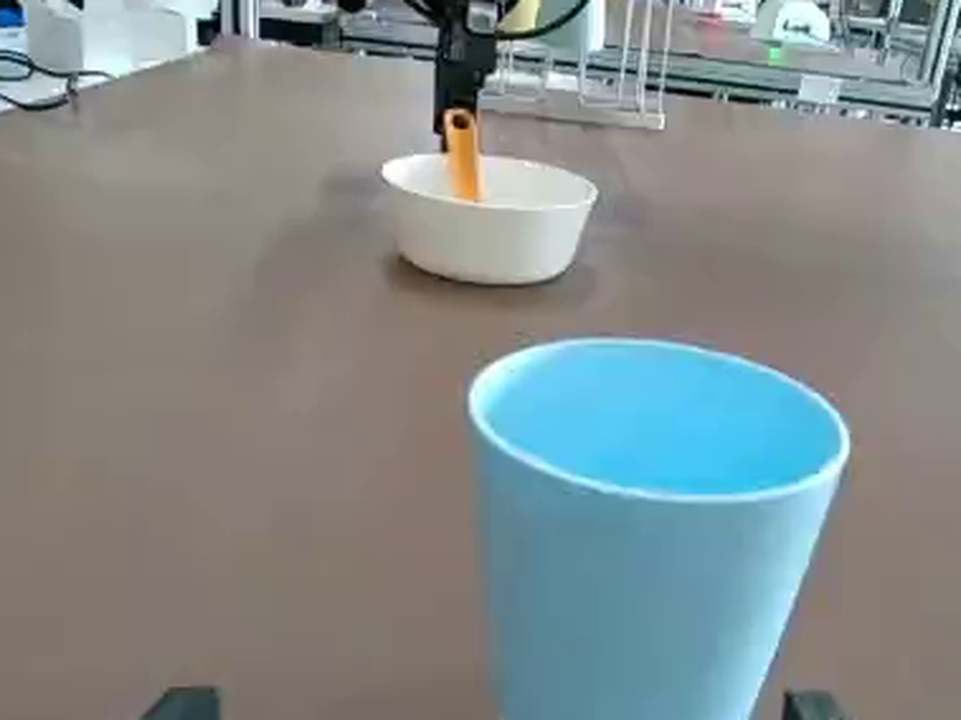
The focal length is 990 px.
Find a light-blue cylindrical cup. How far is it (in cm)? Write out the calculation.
Location: (660, 594)
Edges: (485, 574), (805, 574)
Span in the image = 805 - 485 = 320 px
True span ~ 6.3 cm
Depth = focal length * true span / span in the image = 990 * 6.3 / 320 = 19.5 cm
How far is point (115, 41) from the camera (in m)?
1.06
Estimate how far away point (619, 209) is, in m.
0.71
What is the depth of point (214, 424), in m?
0.35
